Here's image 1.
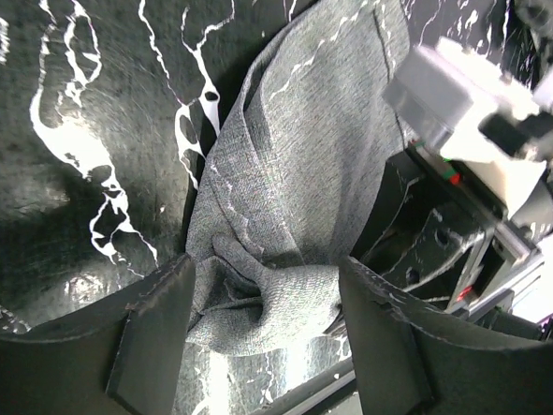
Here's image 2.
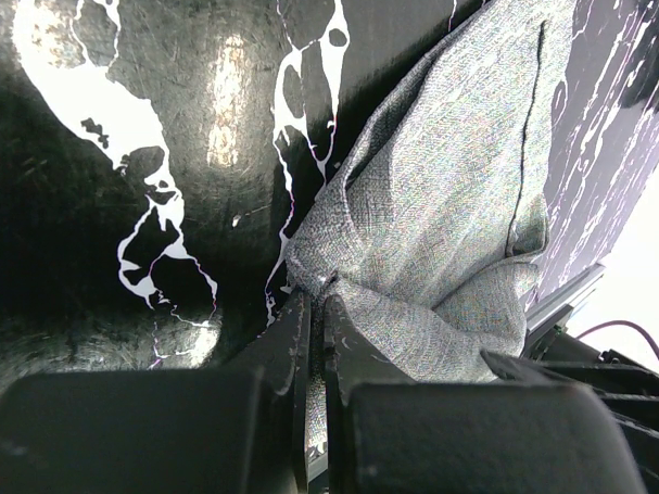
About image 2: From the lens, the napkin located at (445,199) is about 0.20 m away.
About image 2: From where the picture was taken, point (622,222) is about 0.64 m away.
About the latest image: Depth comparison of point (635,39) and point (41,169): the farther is point (635,39).
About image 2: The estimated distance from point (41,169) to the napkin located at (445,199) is 0.16 m.
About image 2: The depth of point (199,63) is 0.09 m.
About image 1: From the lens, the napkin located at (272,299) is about 0.18 m away.
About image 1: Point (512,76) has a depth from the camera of 0.42 m.
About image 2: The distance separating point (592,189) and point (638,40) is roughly 0.14 m.
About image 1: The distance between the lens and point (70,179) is 0.14 m.
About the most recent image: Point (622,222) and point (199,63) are 0.73 m apart.
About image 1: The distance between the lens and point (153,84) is 0.15 m.
